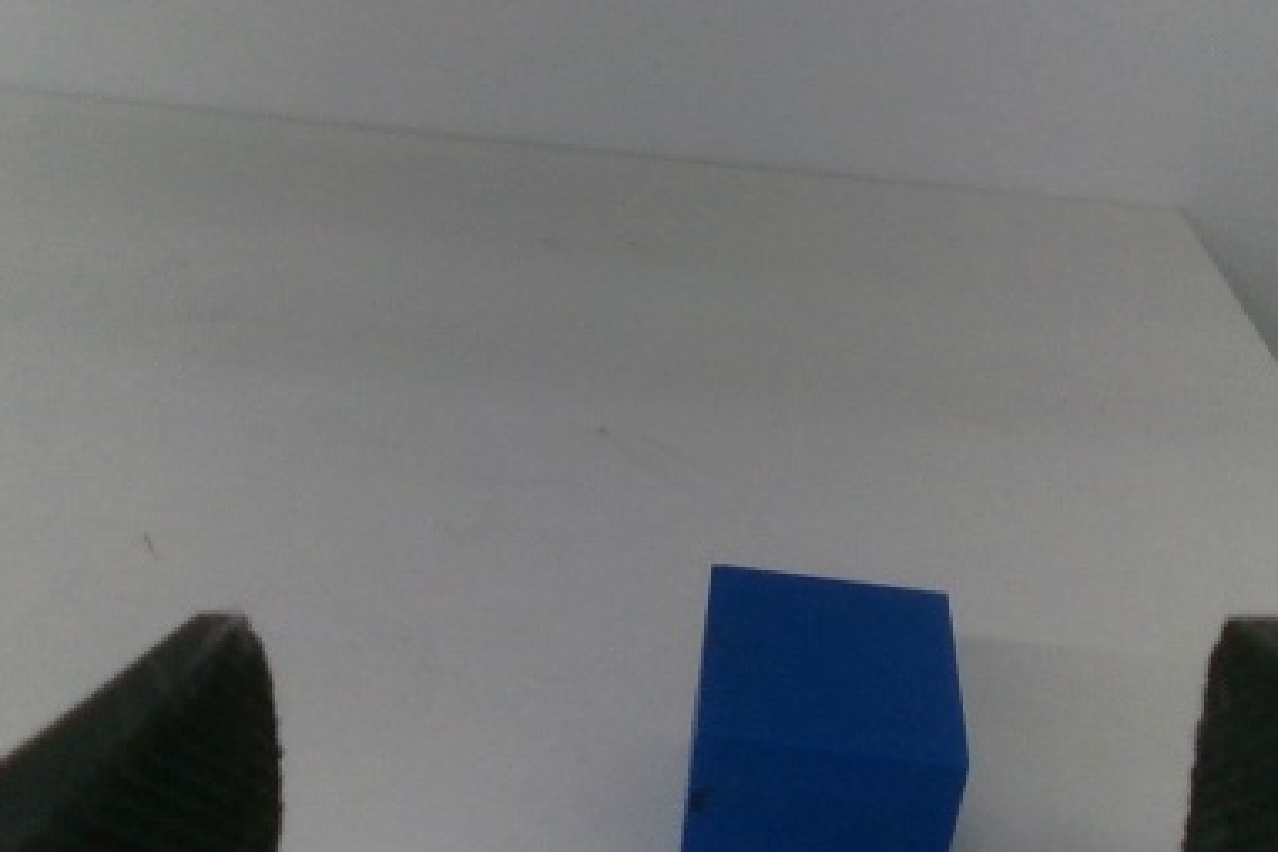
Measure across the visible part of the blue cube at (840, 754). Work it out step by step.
Physical size ≈ 4.6 cm
Endpoints: (696, 739), (963, 768)
Apparent size = √((963 − 696)² + (768 − 739)²) = 269 px
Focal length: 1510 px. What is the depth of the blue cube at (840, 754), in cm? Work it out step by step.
Depth = focal length × physical size / apparent size = 1510 × 4.6 / 269 = 25.8 cm
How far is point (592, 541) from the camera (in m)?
0.399
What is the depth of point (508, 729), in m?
0.333
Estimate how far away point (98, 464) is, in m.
0.410
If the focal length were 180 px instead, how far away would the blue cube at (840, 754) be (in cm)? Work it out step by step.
Depth = focal length × physical size / apparent size = 180 × 4.6 / 269 = 3.1 cm
